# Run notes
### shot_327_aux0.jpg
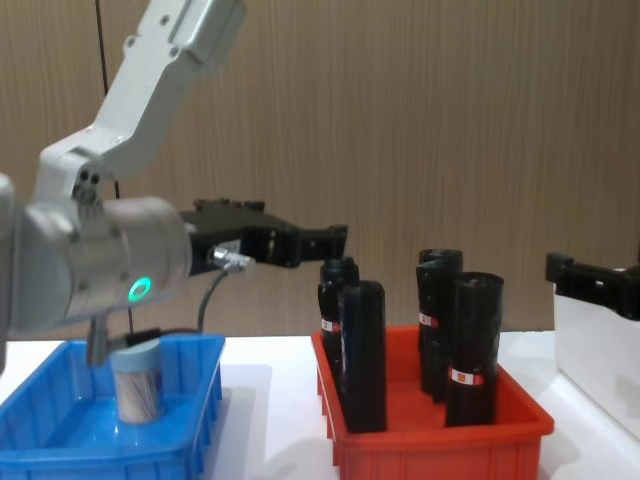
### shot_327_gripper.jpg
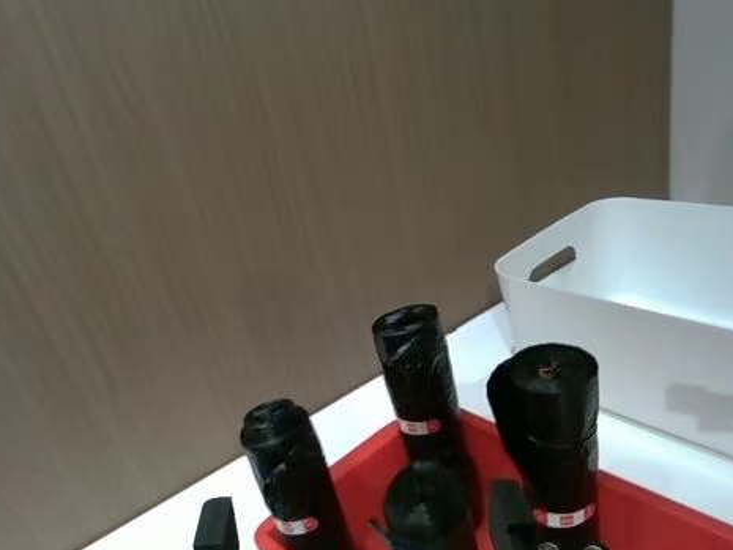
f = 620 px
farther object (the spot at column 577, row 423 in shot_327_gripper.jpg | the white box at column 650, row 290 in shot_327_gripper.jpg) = the white box at column 650, row 290 in shot_327_gripper.jpg
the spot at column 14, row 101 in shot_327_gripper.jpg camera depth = 0.416 m
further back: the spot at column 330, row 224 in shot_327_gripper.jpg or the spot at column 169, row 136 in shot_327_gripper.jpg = the spot at column 330, row 224 in shot_327_gripper.jpg
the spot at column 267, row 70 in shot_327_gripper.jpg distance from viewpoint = 0.516 m
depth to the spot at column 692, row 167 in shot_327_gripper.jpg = 0.862 m
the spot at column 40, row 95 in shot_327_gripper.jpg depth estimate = 0.424 m
